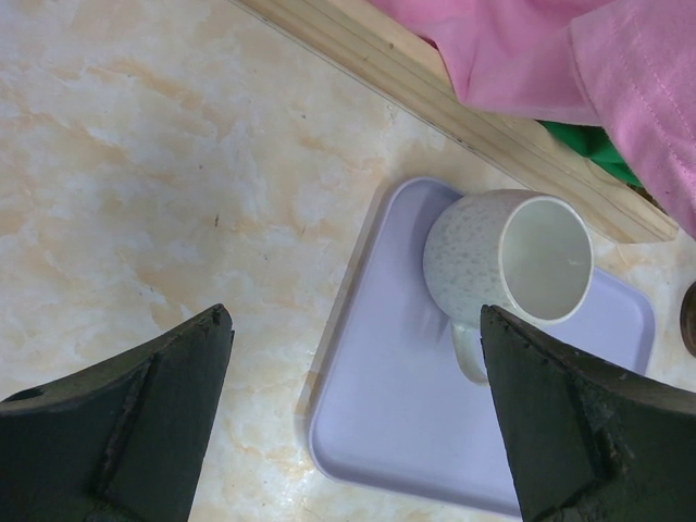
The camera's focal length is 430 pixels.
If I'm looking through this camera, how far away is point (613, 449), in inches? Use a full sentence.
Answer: The distance from the camera to point (613, 449) is 2.8 in.
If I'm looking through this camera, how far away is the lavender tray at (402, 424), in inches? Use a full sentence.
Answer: The distance from the camera to the lavender tray at (402, 424) is 12.2 in.
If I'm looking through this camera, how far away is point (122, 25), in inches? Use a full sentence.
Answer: The distance from the camera to point (122, 25) is 9.7 in.
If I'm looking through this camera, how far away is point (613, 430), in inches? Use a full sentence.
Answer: The distance from the camera to point (613, 430) is 2.8 in.
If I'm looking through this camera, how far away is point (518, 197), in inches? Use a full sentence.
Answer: The distance from the camera to point (518, 197) is 10.0 in.
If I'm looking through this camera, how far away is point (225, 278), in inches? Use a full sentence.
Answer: The distance from the camera to point (225, 278) is 10.5 in.
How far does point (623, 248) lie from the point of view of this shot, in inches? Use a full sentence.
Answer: From where the picture was taken, point (623, 248) is about 16.0 in away.
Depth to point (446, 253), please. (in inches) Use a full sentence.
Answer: Point (446, 253) sits 10.5 in from the camera.
